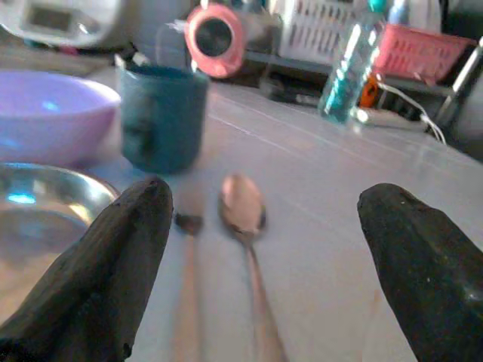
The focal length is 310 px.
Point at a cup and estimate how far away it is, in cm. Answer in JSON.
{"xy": [163, 105], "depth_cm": 24.7}
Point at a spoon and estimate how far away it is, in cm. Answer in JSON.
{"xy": [242, 207], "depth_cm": 25.0}
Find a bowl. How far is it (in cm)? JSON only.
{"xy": [69, 135], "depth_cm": 22.9}
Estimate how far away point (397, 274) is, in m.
0.077
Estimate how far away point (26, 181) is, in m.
0.210
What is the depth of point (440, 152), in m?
0.556
